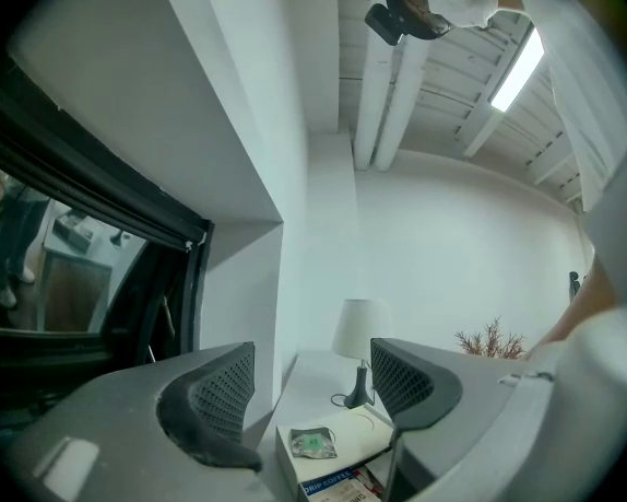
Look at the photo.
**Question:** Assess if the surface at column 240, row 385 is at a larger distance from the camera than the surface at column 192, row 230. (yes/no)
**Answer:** no

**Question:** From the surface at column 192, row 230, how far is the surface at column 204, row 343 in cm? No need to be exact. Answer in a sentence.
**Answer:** Measured point to point, the surface at column 192, row 230 and the surface at column 204, row 343 are 38 cm apart.

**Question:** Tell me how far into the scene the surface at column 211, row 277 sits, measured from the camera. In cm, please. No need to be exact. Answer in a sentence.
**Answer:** The distance between the lens and the surface at column 211, row 277 is 51 cm.

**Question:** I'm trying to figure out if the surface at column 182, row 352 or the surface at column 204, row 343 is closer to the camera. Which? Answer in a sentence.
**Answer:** Of the surface at column 182, row 352 and the surface at column 204, row 343, the lower depth value goes to the surface at column 182, row 352.

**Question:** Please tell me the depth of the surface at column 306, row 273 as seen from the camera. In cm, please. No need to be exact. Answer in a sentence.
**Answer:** The image puts the surface at column 306, row 273 at a depth of 110 cm.

